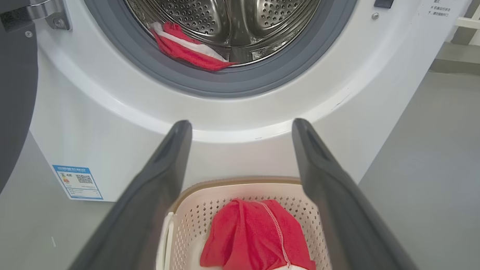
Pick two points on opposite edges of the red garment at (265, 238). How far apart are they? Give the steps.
Actual size ~ 16.9 cm
Opposite edges: (207, 238), (305, 238)
Size in pixels = 305 - 207 = 98 px
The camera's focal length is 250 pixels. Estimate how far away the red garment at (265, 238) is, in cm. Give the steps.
Depth = focal length * actual size / size in pixels = 250 * 16.9 / 98 = 43.1 cm
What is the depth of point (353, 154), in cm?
45.0
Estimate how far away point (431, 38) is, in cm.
31.7
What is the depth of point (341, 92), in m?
0.377
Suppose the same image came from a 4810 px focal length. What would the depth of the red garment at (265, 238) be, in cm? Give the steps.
Depth = focal length * actual size / size in pixels = 4810 * 16.9 / 98 = 829.5 cm
